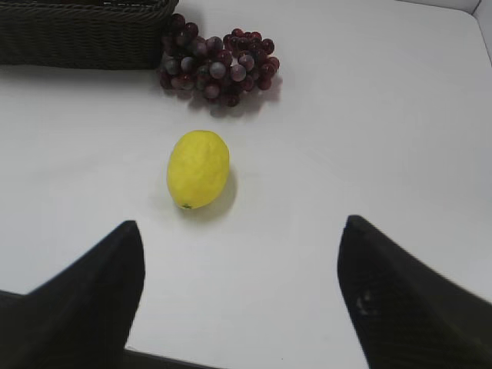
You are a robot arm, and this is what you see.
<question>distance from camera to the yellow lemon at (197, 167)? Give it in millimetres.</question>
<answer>around 334mm</answer>
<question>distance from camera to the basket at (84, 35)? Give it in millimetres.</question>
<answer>around 420mm</answer>
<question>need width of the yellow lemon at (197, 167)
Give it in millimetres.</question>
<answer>around 58mm</answer>
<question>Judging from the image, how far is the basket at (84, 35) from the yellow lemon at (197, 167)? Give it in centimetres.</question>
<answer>around 21.7cm</answer>
